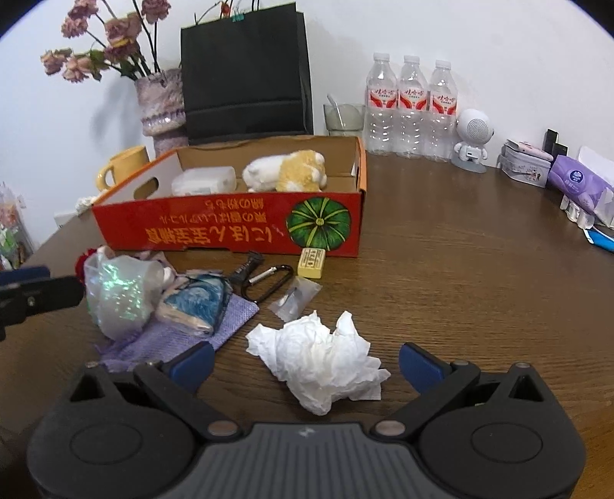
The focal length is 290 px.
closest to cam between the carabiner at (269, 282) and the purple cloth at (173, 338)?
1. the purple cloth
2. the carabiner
1
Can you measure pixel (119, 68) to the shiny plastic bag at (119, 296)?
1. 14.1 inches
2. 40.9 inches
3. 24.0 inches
3
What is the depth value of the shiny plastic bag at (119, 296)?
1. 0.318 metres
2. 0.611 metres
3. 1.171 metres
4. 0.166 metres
4
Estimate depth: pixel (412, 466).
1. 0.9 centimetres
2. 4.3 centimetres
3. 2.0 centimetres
2
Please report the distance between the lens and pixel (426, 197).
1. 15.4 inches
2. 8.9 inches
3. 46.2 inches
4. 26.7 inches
1
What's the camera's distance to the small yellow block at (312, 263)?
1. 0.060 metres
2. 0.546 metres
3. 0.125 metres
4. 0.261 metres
4
